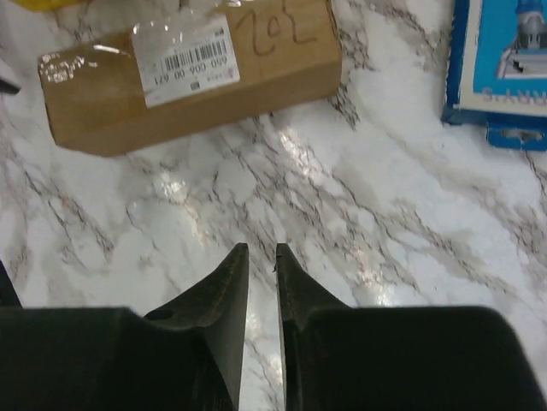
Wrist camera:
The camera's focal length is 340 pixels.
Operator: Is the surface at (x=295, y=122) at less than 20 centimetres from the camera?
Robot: No.
